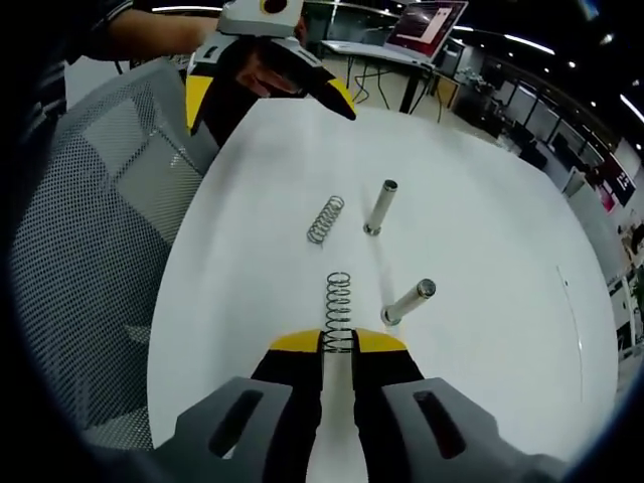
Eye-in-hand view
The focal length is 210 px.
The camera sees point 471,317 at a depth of 15.9 centimetres.
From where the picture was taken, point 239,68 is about 16.6 centimetres away.
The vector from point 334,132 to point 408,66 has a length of 31.1 centimetres.
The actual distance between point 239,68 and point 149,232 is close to 20.3 centimetres.
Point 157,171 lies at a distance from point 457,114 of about 499.8 centimetres.
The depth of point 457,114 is 334.3 centimetres.
